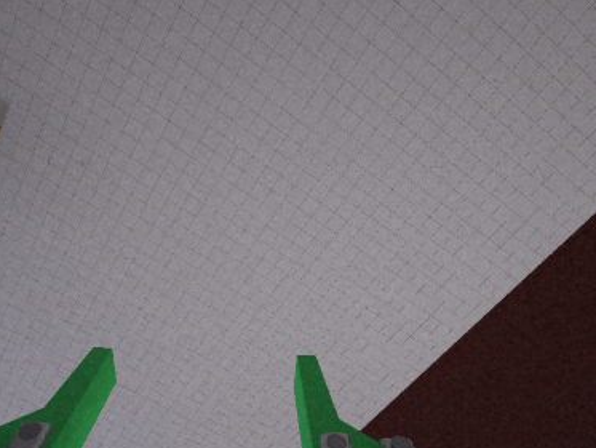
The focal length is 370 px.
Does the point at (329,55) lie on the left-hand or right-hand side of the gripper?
Right, that's it.
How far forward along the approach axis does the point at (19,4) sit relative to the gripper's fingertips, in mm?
198 mm from the fingertips.
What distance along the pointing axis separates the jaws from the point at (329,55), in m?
The point at (329,55): 0.193 m.
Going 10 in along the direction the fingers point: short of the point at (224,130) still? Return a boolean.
false
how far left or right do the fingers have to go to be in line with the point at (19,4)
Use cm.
14.1 cm left, roughly.
